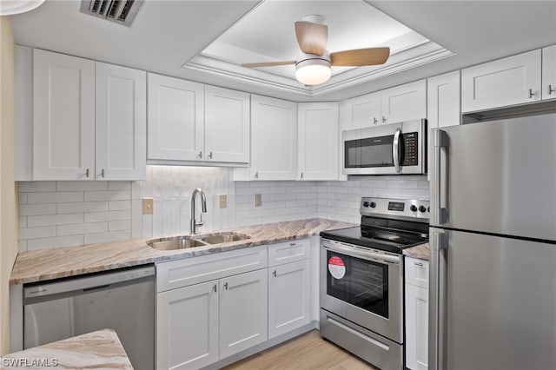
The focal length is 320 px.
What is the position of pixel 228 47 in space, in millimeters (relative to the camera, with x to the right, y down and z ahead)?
(-385, -1081, 2500)

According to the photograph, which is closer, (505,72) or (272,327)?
(505,72)

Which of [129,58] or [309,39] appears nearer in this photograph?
[309,39]

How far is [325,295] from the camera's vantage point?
278 cm

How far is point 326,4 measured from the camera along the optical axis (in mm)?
1925

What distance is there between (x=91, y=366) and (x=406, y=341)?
78.1 inches

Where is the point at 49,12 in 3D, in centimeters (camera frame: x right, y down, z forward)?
(-109, -82, 152)

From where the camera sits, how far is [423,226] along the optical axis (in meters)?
2.66

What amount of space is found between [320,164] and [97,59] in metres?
2.05

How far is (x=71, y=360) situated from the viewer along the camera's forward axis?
3.06ft

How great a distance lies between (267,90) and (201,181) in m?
1.00

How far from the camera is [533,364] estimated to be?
4.92 ft

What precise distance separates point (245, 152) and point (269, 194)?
67 centimetres

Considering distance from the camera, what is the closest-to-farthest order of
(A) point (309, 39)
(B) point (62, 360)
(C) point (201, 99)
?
(B) point (62, 360) < (A) point (309, 39) < (C) point (201, 99)

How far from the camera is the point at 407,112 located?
259 centimetres

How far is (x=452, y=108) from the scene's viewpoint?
7.59ft

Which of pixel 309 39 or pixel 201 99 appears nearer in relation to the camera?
pixel 309 39

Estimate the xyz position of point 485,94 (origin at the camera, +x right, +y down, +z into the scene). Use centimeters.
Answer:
(139, -61, 214)

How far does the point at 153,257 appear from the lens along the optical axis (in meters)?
2.00

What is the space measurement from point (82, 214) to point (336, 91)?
2252 millimetres

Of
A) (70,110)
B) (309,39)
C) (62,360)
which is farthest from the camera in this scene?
(70,110)

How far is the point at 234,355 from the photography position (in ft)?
7.94

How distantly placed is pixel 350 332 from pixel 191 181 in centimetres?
183
